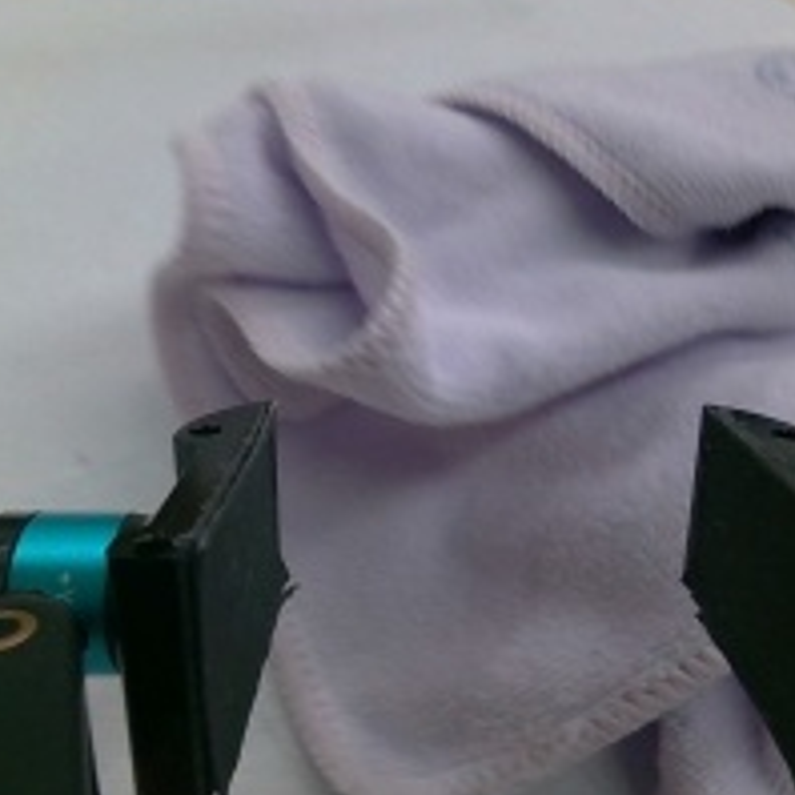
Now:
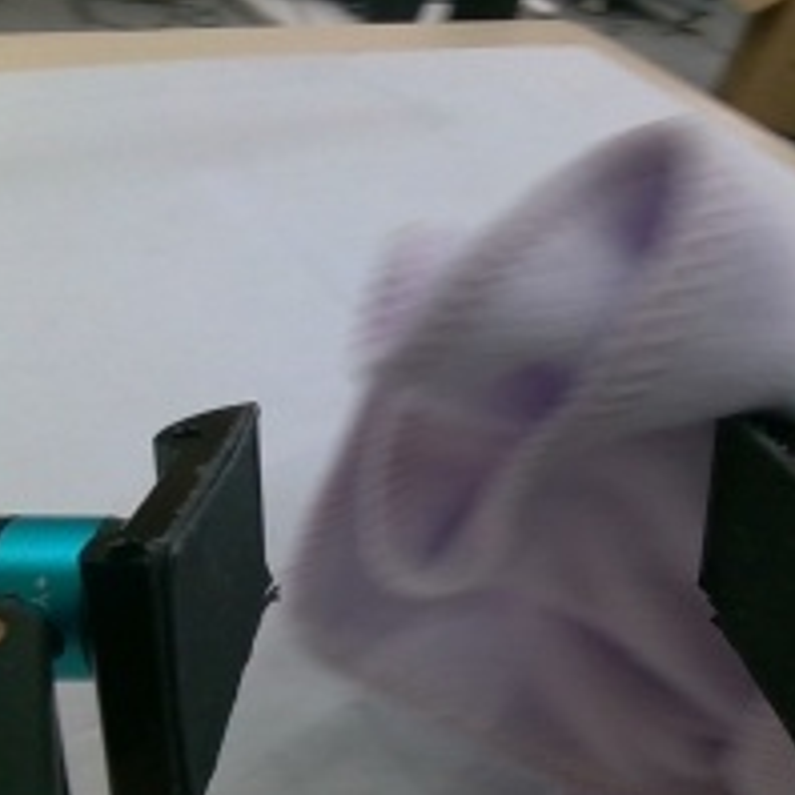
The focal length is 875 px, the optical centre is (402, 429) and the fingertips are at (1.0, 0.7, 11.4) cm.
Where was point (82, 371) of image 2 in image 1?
[148, 265]
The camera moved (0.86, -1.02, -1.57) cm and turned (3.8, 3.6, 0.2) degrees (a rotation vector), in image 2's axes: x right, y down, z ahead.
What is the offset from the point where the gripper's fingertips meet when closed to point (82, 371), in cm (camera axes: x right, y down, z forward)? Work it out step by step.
Match in image 1: (148, 265)
Lens distortion: small
Without the rotation = (148, 265) rotated by (-3.8, -3.6, -0.2) degrees = (90, 323)
Parallax in y = 323 - 371 = -48 px
Pixels from centre = 323 - 429 = -106 px
Depth = (focal length * move down - pixels from centre * move ahead) / parallax = (875 * (-1.02) - (-106) * (-1.57)) / (-48) = (-892.5 - 166.42) / (-48) = -1058.92 / (-48) = 22.1 cm
Right of the camera = (x - centre x) * depth / focal length = (82 - 402) * 22.1 / 875 = -8.1 cm
Down from the camera = (y - centre y) * depth / focal length = (371 - 429) * 22.1 / 875 = -1.5 cm
From the fingertips = (right, down, depth) - fingertips = (-8.1, -1.5, 22.1) - (1.0, 0.7, 11.4) = (-9.1, -2.2, 10.7) cm
Would closing now pinch that exact spot? no
